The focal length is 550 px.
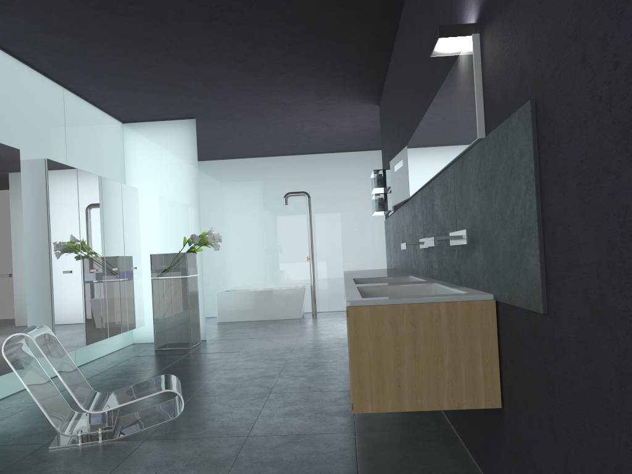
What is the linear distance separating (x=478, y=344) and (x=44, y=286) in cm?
512

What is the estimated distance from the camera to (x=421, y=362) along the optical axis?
106 inches

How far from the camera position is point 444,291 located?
353cm

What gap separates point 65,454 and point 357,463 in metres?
2.10

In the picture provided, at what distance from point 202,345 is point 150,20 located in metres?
4.99

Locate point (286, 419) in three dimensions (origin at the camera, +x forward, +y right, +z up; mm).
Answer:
(4457, -239, -1393)

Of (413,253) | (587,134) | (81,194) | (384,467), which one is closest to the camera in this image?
(587,134)

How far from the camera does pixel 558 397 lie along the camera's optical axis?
1.97 metres

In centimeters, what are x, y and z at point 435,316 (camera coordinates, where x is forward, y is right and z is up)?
(270, 59, -34)

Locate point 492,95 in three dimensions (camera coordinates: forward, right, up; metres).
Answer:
(2.59, 0.84, 0.73)

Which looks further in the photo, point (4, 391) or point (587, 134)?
point (4, 391)

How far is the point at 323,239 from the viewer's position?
13.0 m

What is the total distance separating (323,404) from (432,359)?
2381mm

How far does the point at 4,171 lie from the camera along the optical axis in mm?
5312

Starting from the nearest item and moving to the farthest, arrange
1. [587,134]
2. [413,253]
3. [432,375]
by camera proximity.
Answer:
[587,134] → [432,375] → [413,253]

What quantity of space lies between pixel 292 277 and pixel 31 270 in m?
7.42

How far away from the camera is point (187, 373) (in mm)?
6563

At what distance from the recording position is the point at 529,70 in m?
2.08

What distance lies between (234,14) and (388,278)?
3054mm

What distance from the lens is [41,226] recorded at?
6108 millimetres

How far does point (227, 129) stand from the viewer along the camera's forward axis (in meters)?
10.3

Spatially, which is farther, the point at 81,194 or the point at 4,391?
the point at 81,194

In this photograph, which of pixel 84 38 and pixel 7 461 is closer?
pixel 7 461
